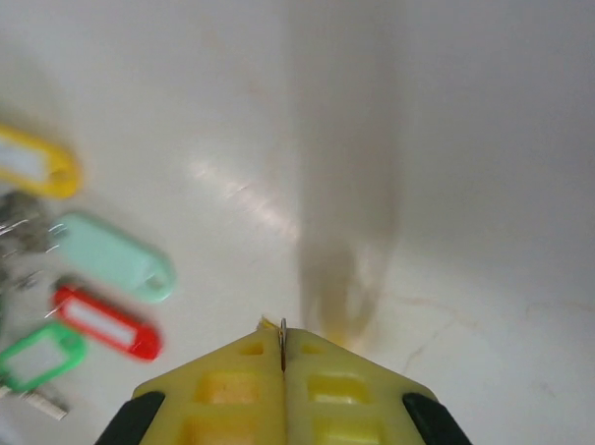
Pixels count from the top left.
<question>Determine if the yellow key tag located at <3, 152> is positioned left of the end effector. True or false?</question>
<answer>True</answer>
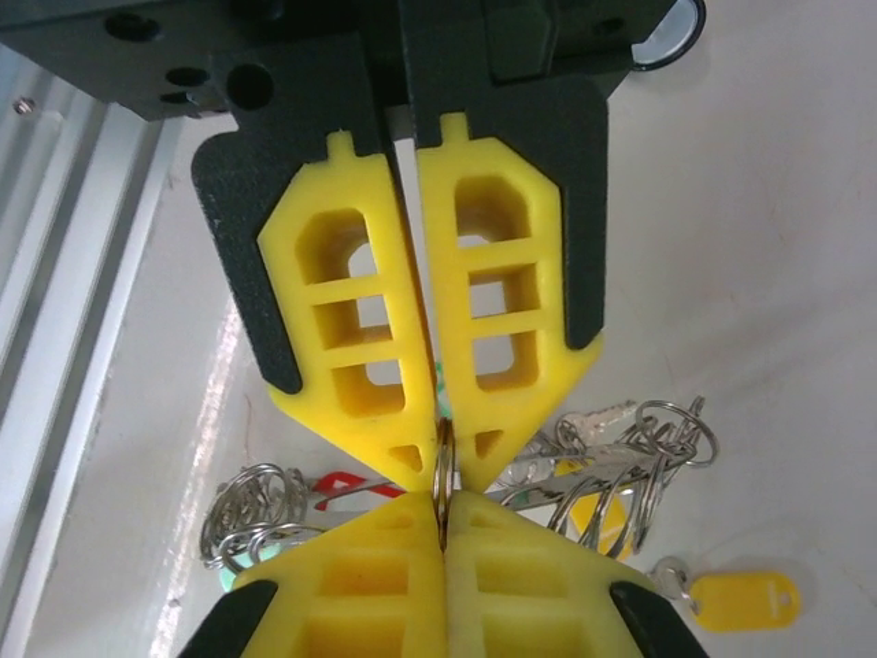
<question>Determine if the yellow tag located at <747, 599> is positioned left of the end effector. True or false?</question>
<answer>False</answer>
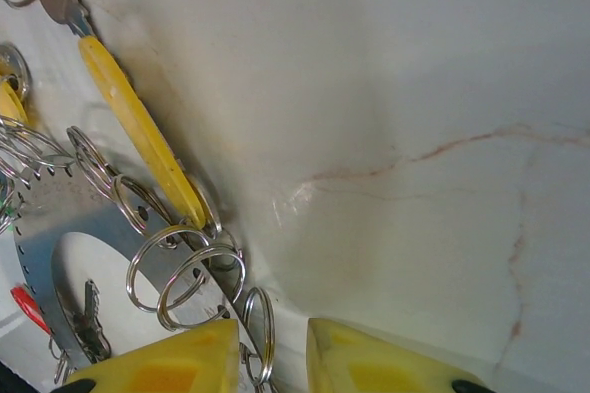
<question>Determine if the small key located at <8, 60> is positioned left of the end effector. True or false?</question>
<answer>True</answer>
